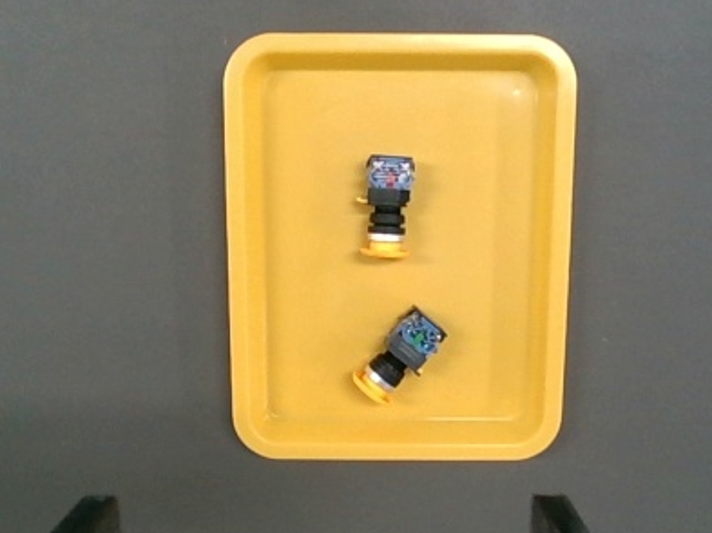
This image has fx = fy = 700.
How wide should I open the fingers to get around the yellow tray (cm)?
approx. 26.3 cm
